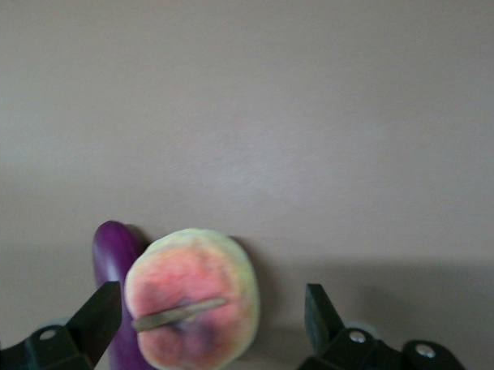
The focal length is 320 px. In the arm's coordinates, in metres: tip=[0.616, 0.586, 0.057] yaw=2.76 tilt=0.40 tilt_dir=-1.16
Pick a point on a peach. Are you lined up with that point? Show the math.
Peach: at (192, 297)
Where the gripper would land: (215, 290)
Gap right in the image ≈ -0.012 m
Gap up in the image ≈ -0.003 m
Image right, in the arm's axes = (cos(yaw), sin(yaw)) = (cos(2.76), sin(2.76)) = (-0.928, 0.372)
Image up, in the arm's axes = (-sin(yaw), cos(yaw)) = (-0.372, -0.928)
Move = gap right × image right + gap up × image up = -0.012 × (-0.928, 0.372) + (-0.003) × (-0.372, -0.928) = (0.012, -0.002) m
Target = tip + move = (0.616, 0.586) + (0.012, -0.002) = (0.628, 0.584) m
Length of the move = √(0.012² + (-0.002)²) = 0.012 m
Lined up (within 0.02 m)? 0.012 < 0.02, so yes
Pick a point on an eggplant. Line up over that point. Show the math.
Eggplant: at (111, 256)
Where the gripper would land: (215, 290)
Gap right in the image ≈ -0.085 m
Gap up in the image ≈ 0.014 m
Image right, in the arm's axes = (cos(yaw), sin(yaw)) = (cos(2.76), sin(2.76)) = (-0.928, 0.372)
Image up, in the arm's axes = (-sin(yaw), cos(yaw)) = (-0.372, -0.928)
Move = gap right × image right + gap up × image up = -0.085 × (-0.928, 0.372) + 0.014 × (-0.372, -0.928) = (0.074, -0.045) m
Target = tip + move = (0.616, 0.586) + (0.074, -0.045) = (0.690, 0.541) m
Length of the move = √(0.074² + (-0.045)²) = 0.087 m
Lined up already (within 0.02 m)? 0.087 ≥ 0.02, so no
